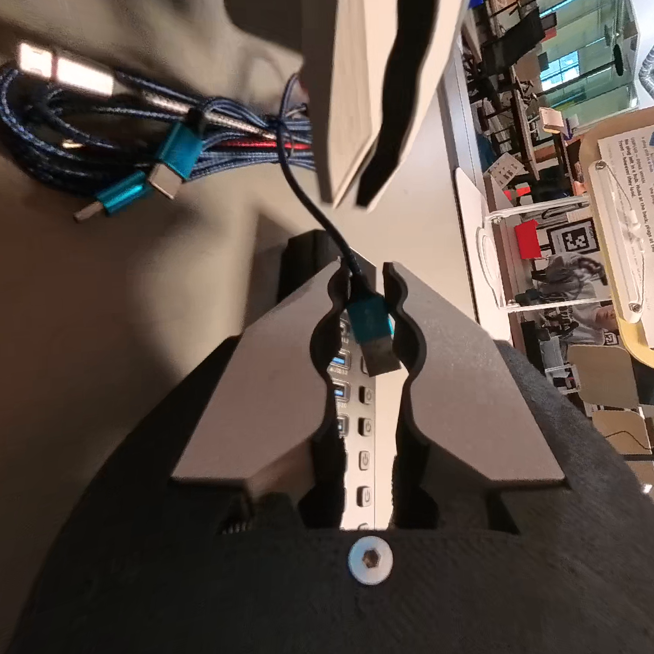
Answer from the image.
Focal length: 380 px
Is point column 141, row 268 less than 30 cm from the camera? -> yes
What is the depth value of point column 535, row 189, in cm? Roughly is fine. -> 425 cm
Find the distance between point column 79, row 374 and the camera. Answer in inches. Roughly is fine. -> 4 in
